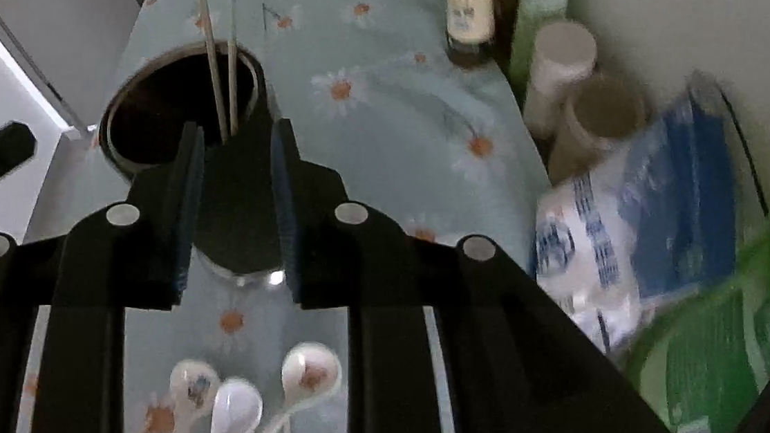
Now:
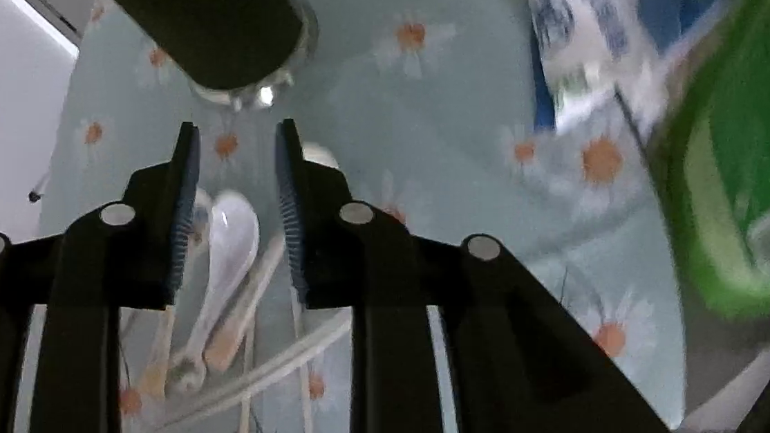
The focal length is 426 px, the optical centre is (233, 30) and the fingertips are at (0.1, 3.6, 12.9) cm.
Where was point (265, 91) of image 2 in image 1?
[272, 277]
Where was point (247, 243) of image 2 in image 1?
[248, 420]
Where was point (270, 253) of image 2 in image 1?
[270, 427]
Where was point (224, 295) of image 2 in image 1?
out of view
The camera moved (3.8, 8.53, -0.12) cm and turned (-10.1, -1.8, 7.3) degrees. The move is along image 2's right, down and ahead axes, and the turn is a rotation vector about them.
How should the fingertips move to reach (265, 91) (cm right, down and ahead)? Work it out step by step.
Match in image 1: (272, 277)
Lens distortion: too large to triangulate
Estimated depth ≈ 31.2 cm
Right of the camera = (x − centre x) × depth ÷ focal length = (265 − 233) × 31.2 ÷ 426 = 2.3 cm
Down from the camera = (y − centre y) × depth ÷ focal length = (91 − 30) × 31.2 ÷ 426 = 4.5 cm
Offset = (right, down, depth) − fingertips = (2.3, 4.5, 31.2) − (0.1, 3.6, 12.9) = (2.2, 0.9, 18.3) cm
Between the fingers? no
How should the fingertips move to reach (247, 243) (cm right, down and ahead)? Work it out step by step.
Match in image 1: (248, 420)
Lens distortion: too large to triangulate
Estimated depth ≈ 22.8 cm
Right of the camera ≈ 0.8 cm
Down from the camera ≈ 12.5 cm
Offset = (right, down, depth) − fingertips = (0.8, 12.5, 22.8) − (0.1, 3.6, 12.9) = (0.7, 8.9, 9.9) cm
Between the fingers? no
